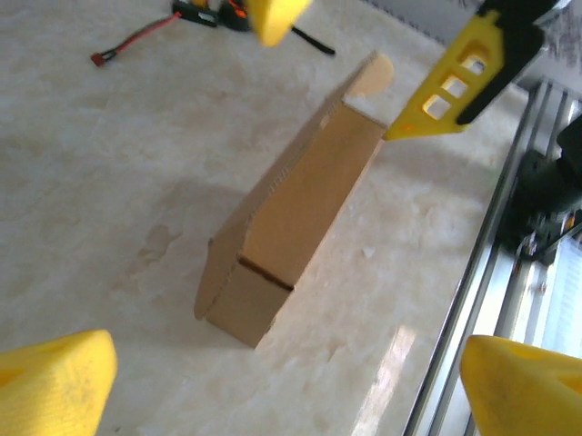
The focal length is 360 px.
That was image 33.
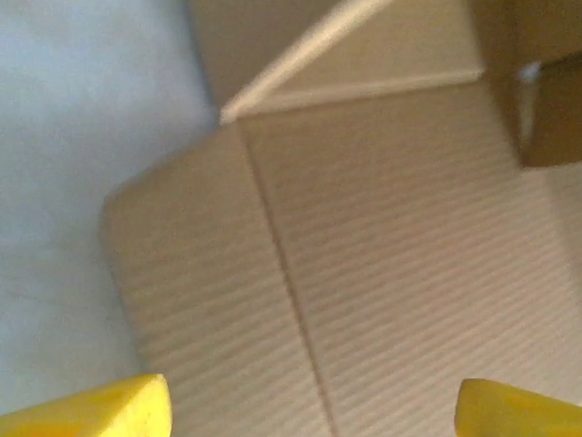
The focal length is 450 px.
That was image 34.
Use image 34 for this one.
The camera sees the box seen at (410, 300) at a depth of 16.2 cm.
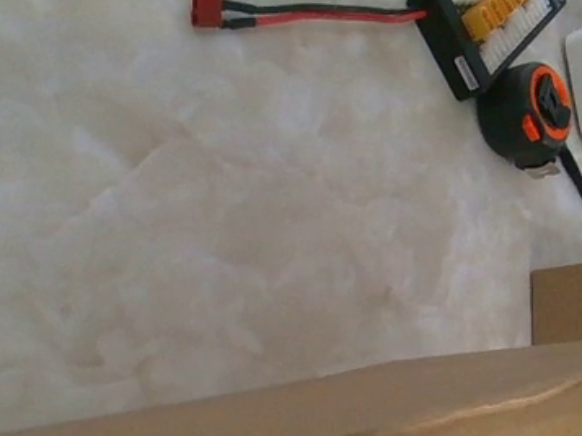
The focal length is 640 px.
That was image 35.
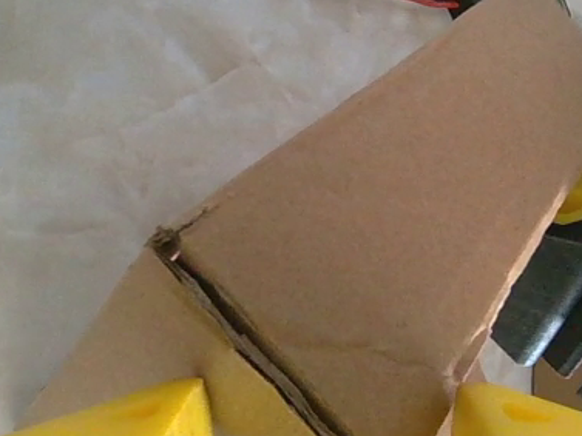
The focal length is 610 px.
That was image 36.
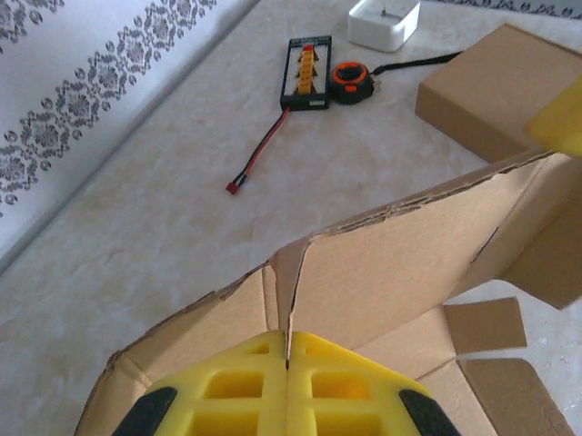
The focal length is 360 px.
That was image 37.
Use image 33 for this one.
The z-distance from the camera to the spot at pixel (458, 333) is 35.7 cm.
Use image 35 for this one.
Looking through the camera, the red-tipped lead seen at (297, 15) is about 30.4 cm away.
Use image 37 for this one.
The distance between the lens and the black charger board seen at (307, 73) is 50.9 cm.
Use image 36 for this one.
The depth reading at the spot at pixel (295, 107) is 29.9 cm.
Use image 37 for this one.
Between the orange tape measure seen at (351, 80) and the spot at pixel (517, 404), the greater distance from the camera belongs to the orange tape measure seen at (351, 80).
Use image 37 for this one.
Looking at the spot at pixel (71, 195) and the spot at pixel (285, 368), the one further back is the spot at pixel (71, 195).
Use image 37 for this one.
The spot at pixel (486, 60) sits 42.0 cm from the camera.
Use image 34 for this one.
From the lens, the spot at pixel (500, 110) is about 19.9 cm away.
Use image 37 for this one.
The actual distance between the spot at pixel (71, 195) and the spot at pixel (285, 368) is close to 54.2 cm.
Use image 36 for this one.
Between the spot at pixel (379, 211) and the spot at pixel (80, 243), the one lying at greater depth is the spot at pixel (80, 243).
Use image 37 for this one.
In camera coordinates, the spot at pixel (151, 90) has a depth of 57.6 cm.
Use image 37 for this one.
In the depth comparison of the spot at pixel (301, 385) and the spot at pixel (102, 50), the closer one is the spot at pixel (301, 385).
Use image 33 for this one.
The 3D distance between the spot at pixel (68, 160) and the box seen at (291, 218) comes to 28.5 cm.
